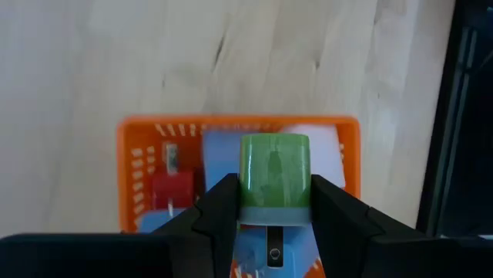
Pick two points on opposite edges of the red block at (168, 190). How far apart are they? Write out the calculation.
Actual span ≈ 2.4 cm
Edge pixels: (153, 191), (194, 189)
Span in pixels = sqrt((194 - 153)^2 + (191 - 189)^2) = 41 px
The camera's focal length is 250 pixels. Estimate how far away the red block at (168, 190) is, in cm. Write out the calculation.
Depth = focal length * actual span / span in pixels = 250 * 2.4 / 41 = 14.6 cm
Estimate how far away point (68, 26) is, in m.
0.178
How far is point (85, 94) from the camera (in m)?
0.181
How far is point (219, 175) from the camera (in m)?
0.149
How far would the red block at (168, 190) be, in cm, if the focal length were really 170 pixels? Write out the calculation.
Depth = focal length * actual span / span in pixels = 170 * 2.4 / 41 = 10.0 cm
